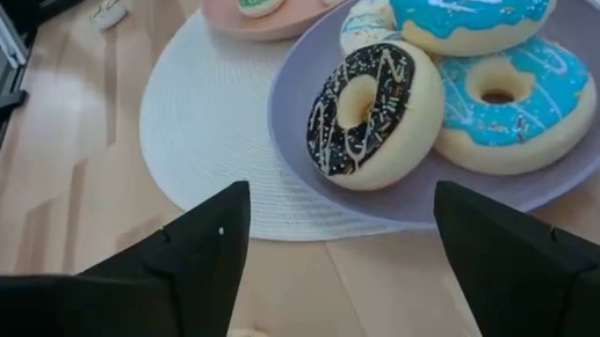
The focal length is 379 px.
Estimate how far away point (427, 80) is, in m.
0.169
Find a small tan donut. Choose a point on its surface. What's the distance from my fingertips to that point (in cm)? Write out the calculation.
Where the fingertips would meet: at (343, 195), depth ≈ 10.9 cm
Small tan donut: at (113, 12), depth ≈ 47.0 cm
Ahead = object depth − fingertip depth = 47.0 − 10.9 = 36.1 cm
Right of the fingertips ≈ -25.4 cm
Down from the fingertips ≈ -16.7 cm
Straight-line distance = √(ahead² + right² + down²) = √(36.1² + (-25.4)² + (-16.7)²) = 47.2 cm
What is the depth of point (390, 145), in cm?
16.9
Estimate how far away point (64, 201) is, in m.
0.297
